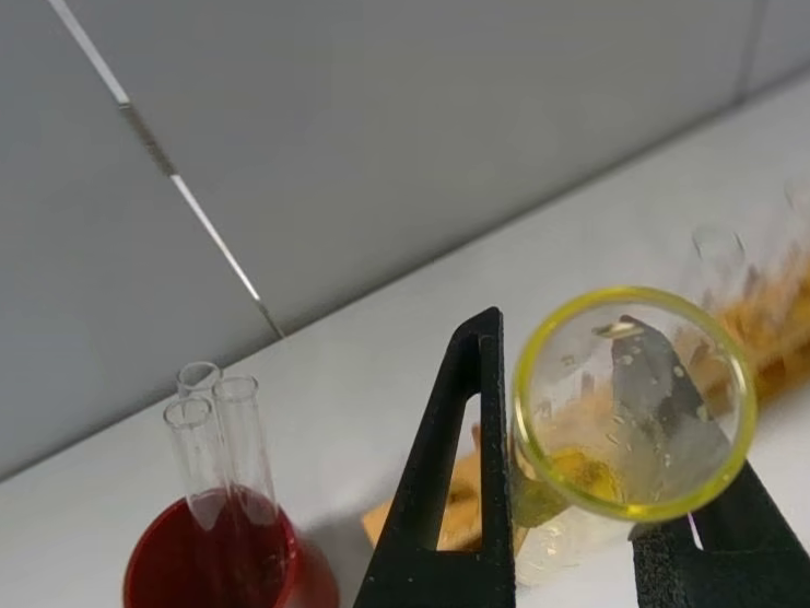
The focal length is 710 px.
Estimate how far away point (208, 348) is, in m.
0.474
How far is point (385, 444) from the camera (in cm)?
44.7
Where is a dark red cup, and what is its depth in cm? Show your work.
Location: (176, 599)
Endpoints: (125, 577), (338, 604)
Apparent size = sqrt((338 - 125)^2 + (604 - 577)^2) = 215 px
Real size ≈ 10.5 cm
Distance from the camera = focal length * real size / apparent size = 710 * 10.5 / 215 = 34.7 cm
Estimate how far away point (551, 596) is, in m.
0.388
